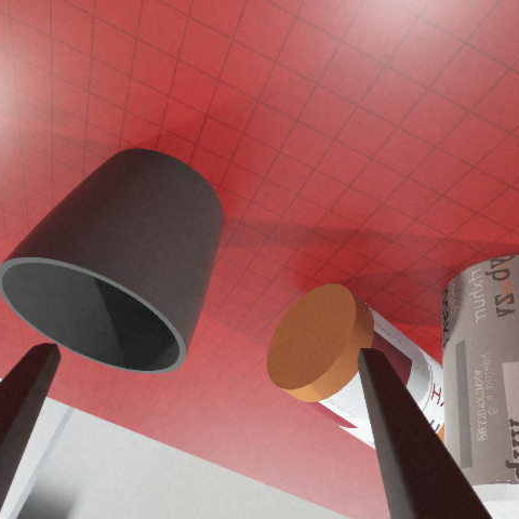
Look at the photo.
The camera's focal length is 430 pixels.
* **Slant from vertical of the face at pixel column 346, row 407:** 73°
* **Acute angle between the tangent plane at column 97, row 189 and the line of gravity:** 6°
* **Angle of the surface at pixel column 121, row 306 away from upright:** 5°
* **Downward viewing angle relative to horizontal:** 39°
